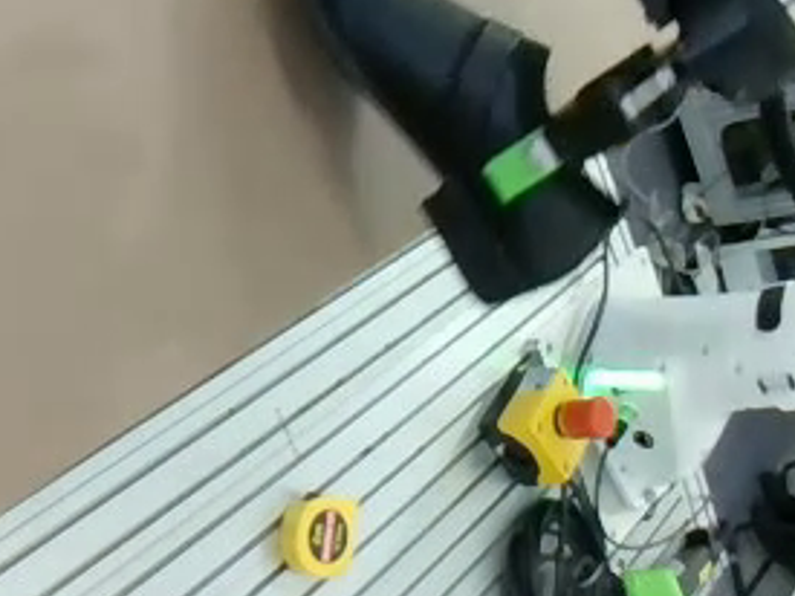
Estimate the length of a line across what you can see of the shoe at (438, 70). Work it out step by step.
True size ~ 8.3 cm
Edge pixels: (381, 105), (510, 29)
Size in the image = sqrt((510 - 381)**2 + (105 - 29)**2) = 150 px
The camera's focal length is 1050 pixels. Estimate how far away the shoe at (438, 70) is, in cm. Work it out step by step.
Depth = focal length * true size / size in the image = 1050 * 8.3 / 150 = 58.1 cm
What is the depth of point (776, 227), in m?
2.81
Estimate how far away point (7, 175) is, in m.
0.48
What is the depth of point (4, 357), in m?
0.47
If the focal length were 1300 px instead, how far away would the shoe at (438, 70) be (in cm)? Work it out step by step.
Depth = focal length * true size / size in the image = 1300 * 8.3 / 150 = 71.9 cm
